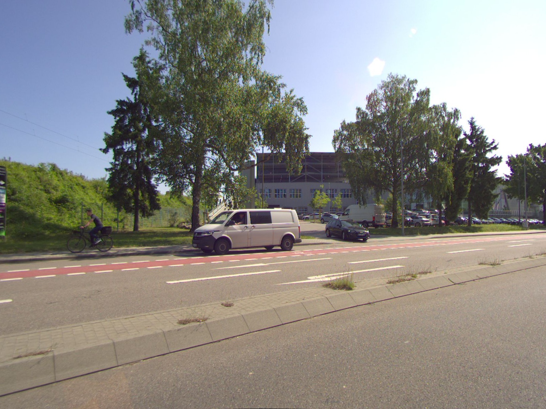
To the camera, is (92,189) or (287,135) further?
(92,189)

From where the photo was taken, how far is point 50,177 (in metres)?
31.2

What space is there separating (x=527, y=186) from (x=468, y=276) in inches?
2539

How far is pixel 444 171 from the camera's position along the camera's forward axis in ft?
106

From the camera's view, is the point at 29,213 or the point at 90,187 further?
the point at 90,187

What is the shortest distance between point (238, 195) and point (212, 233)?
11.2 metres

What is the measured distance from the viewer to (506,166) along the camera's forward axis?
6255cm

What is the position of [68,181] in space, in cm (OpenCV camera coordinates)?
(-2154, -237, 3516)

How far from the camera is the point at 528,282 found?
7.11 metres

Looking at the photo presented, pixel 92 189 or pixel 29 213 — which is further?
pixel 92 189

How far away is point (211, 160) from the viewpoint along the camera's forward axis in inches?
979

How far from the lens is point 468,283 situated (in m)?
7.02

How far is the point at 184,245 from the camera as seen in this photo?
54.6ft

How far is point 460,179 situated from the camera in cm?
3644

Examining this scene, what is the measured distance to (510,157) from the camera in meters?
60.7

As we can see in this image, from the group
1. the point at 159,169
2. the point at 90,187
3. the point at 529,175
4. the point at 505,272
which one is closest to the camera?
the point at 505,272

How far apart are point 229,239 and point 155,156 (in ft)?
39.5

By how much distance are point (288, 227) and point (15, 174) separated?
22917 millimetres

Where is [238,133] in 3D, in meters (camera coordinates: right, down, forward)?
(-1.76, -3.48, 17.06)

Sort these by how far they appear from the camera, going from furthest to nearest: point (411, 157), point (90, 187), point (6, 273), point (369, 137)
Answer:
point (90, 187) → point (369, 137) → point (411, 157) → point (6, 273)

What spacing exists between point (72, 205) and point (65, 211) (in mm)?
1985

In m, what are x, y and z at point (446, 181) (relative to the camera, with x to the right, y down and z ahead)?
(16.77, -2.15, 32.75)

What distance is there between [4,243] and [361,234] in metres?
20.4
